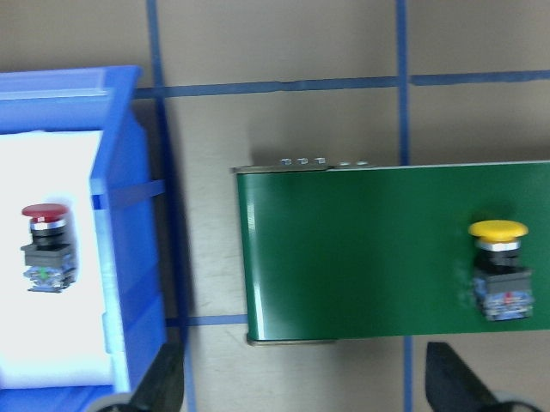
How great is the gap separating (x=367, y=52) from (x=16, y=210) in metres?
0.372

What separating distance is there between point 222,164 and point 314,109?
108 millimetres

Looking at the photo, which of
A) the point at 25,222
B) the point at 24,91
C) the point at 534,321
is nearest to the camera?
the point at 24,91

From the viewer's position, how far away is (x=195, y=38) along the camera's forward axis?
388 mm

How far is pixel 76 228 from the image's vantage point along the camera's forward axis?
384 millimetres

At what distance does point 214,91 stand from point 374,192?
0.610ft

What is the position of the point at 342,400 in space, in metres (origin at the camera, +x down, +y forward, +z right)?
(0.214, 0.442, 0.072)

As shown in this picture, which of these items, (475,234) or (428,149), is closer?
(475,234)

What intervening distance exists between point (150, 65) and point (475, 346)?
0.450 m

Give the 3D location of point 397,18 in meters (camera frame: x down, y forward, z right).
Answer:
(-0.183, 0.384, 0.116)

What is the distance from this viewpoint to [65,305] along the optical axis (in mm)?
394

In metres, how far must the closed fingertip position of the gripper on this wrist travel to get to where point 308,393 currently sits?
0.318

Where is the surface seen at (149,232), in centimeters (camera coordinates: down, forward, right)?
(2.4, 39.0, -12.5)

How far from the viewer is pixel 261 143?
40.1 cm

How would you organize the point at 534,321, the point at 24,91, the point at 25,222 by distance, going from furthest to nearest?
1. the point at 25,222
2. the point at 534,321
3. the point at 24,91

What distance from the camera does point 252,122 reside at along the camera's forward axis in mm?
398

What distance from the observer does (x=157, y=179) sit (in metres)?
0.407

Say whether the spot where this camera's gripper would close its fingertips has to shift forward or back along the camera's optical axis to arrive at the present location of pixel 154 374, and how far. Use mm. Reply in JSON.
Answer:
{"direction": "back", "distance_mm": 39}

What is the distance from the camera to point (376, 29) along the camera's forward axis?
386mm

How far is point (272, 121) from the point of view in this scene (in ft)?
1.307

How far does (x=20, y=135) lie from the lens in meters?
0.372

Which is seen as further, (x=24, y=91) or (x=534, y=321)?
(x=534, y=321)

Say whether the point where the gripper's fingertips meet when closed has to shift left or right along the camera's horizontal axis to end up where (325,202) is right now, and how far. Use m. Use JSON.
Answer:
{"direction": "right", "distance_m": 0.029}

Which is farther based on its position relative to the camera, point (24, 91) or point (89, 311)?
point (89, 311)

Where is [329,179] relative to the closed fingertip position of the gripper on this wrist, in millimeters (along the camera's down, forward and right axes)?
(-81, 177, 32)

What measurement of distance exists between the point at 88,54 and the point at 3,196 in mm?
160

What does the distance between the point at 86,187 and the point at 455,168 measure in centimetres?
33.5
